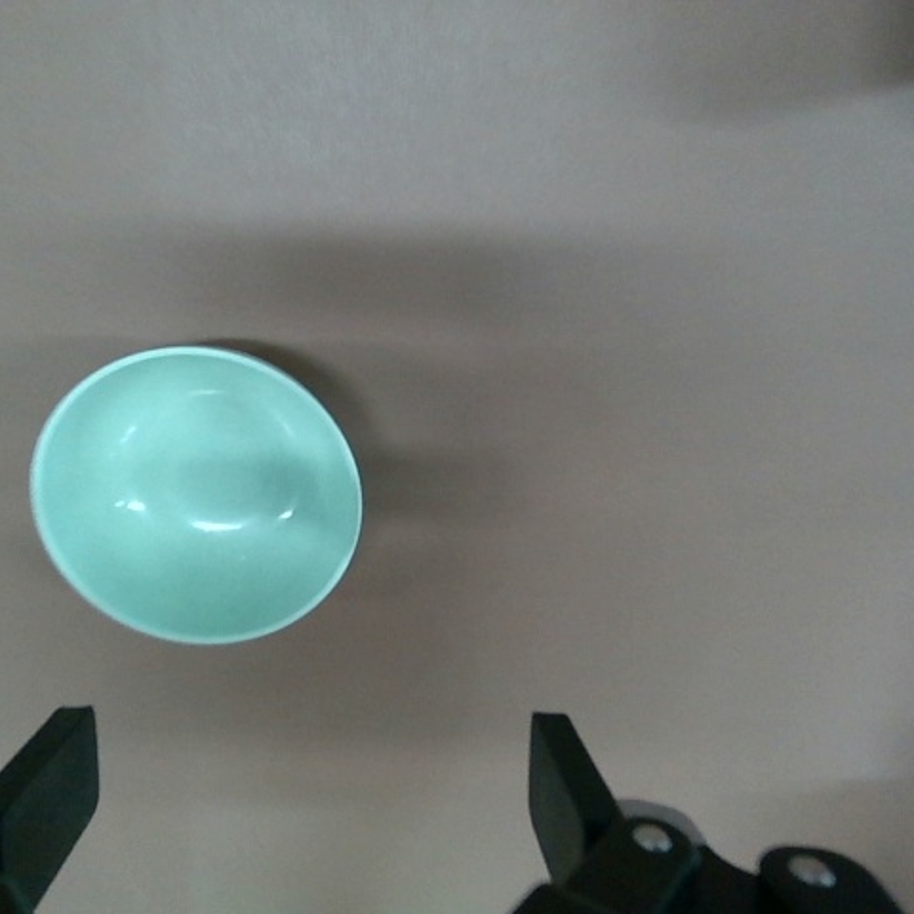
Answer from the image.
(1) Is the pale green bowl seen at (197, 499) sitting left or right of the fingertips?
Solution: Left
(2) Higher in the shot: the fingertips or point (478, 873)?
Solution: The fingertips
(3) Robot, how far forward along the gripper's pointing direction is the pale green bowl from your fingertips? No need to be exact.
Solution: 19 cm
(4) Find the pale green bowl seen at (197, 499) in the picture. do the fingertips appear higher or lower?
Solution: Lower
